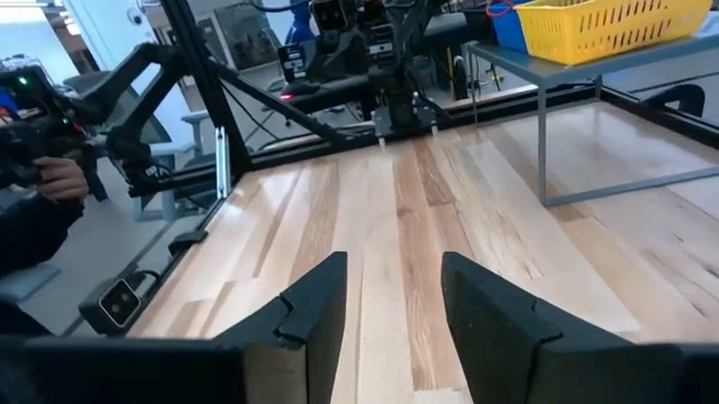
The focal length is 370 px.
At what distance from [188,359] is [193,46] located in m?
0.765

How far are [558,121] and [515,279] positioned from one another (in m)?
0.418

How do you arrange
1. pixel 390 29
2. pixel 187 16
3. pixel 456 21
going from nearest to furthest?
pixel 390 29, pixel 187 16, pixel 456 21

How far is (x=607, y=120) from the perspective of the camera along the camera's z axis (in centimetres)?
59.6

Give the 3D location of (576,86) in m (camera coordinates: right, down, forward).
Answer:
(0.421, -0.229, 0.704)

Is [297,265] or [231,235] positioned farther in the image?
[231,235]

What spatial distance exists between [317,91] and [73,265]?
7.611 ft

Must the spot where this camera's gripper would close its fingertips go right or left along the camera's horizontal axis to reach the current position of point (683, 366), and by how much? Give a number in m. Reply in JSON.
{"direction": "right", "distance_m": 0.020}

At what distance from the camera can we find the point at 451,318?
9.5cm

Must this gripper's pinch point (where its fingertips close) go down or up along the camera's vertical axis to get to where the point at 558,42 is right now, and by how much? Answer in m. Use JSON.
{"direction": "up", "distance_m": 0.182}

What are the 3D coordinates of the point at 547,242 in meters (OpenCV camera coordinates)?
(0.194, 0.040, 0.375)

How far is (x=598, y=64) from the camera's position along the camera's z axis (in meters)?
0.354

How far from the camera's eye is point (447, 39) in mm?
1090

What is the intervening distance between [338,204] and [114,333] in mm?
322

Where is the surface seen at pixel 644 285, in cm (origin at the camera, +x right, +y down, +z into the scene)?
(23.8, 6.8, 30.3)

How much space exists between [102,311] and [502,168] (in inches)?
21.14

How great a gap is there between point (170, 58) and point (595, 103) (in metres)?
0.842

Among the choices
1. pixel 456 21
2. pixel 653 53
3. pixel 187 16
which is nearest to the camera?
pixel 653 53

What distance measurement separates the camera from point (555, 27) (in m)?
0.359

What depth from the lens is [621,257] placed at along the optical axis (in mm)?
335

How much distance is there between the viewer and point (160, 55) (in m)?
0.749

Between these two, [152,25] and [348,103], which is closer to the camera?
[348,103]

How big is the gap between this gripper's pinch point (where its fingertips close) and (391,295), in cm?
26.7

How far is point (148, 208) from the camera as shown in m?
1.791

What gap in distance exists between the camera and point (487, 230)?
41.9cm

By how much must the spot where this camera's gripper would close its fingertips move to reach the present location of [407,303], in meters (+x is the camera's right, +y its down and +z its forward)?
(0.034, 0.077, 0.241)

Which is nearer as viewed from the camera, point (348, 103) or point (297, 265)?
point (297, 265)
